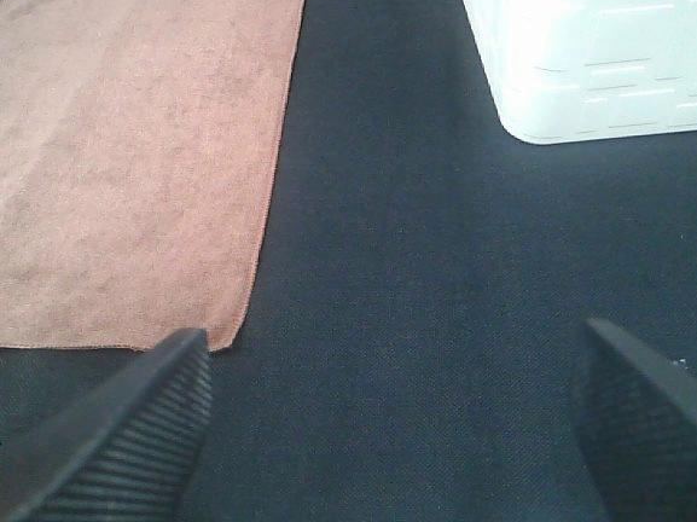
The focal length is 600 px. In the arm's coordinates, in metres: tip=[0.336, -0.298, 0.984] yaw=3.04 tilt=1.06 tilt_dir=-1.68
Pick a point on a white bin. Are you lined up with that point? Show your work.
White bin: at (608, 39)
Spot straight below the gripper: below the image
Gap right in the image ≈ 0.130 m
Gap up in the image ≈ 0.238 m
Image right, in the arm's axes = (cos(yaw), sin(yaw)) = (cos(3.04), sin(3.04)) = (-0.995, 0.101)
Image up, in the arm's axes = (-sin(yaw), cos(yaw)) = (-0.101, -0.995)
Move = gap right × image right + gap up × image up = 0.130 × (-0.995, 0.101) + 0.238 × (-0.101, -0.995) = (-0.153, -0.224) m
New position = tip + move = (0.336, -0.298) + (-0.153, -0.224) = (0.183, -0.522) m
Distance to move = √((-0.153)² + (-0.224)²) = 0.271 m
Lined up (within 0.02 m)? 0.271 ≥ 0.02, so no
